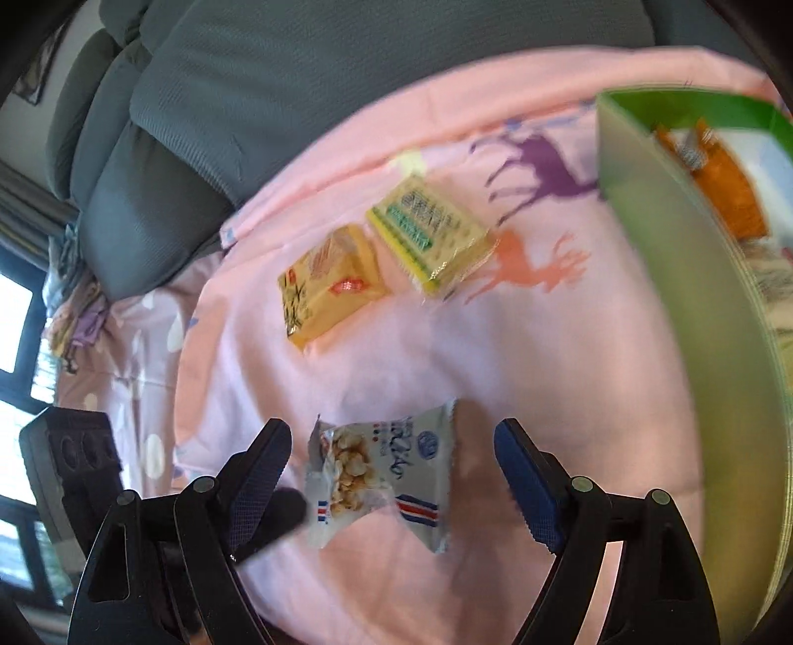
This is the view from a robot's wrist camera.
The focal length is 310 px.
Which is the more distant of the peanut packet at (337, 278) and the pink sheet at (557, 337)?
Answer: the peanut packet
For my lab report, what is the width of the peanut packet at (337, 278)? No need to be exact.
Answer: about 8 centimetres
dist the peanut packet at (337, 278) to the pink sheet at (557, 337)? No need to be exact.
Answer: about 14 centimetres
